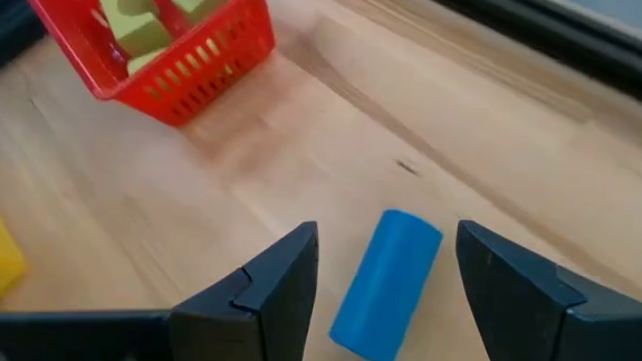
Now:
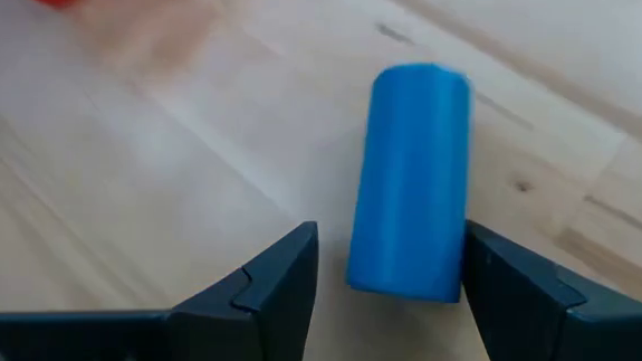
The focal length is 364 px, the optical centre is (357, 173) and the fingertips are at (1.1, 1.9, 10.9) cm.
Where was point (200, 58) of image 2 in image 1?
[273, 172]
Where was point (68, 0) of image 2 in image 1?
[185, 123]
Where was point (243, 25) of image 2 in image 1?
[305, 150]
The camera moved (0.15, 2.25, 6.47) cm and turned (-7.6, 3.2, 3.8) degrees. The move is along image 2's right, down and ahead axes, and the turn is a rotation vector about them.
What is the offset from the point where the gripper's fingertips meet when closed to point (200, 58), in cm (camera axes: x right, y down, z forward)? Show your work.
Same point in image 1: (273, 172)
Lens distortion: small
With the camera's turn undone = (273, 172) rotated by (7.6, -3.2, -3.8) degrees = (249, 129)
Shift in y = 129 - 58 = 71 px
Pixels from centre = 129 - 173 = -44 px
Depth = (focal length · move down - pixels from centre · move ahead) / shift = (364 · 2.25 - (-44) · 6.47) / 71 = (819 - (-284.68)) / 71 = 1103.68 / 71 = 15.5 cm
Right of the camera = (x - centre x) · depth / focal length = (200 - 357) · 15.5 / 364 = -6.7 cm
Down from the camera = (y - centre y) · depth / focal length = (58 - 173) · 15.5 / 364 = -4.9 cm
From the fingertips = (right, down, depth) - fingertips = (-6.7, -4.9, 15.5) - (1.1, 1.9, 10.9) = (-7.8, -6.8, 4.6) cm
Between the fingers? no
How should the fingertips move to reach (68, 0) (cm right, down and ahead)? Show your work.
Same point in image 1: (185, 123)
Lens distortion: small
With the camera's turn undone = (185, 123) rotated by (7.6, -3.2, -3.8) degrees = (150, 83)
Shift in y = 83 - 0 = 83 px
Pixels from centre = 83 - 173 = -90 px
Depth = (focal length · move down - pixels from centre · move ahead) / shift = (364 · 2.25 - (-90) · 6.47) / 83 = (819 - (-582.3)) / 83 = 1401.3 / 83 = 16.9 cm
Right of the camera ≈ -13.6 cm
Down from the camera ≈ -8.1 cm
From the fingertips = (right, down, depth) - fingertips = (-13.6, -8.1, 16.9) - (1.1, 1.9, 10.9) = (-14.7, -10.0, 6.0) cm
Between the fingers? no
